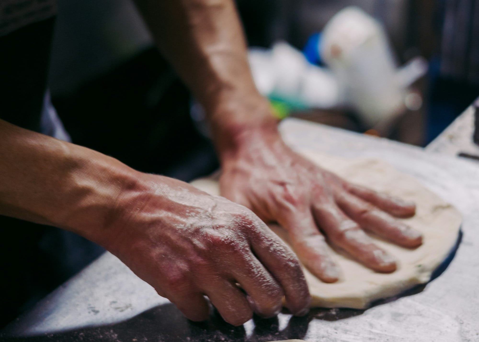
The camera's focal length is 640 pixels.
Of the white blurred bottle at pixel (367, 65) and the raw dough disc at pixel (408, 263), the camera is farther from the white blurred bottle.
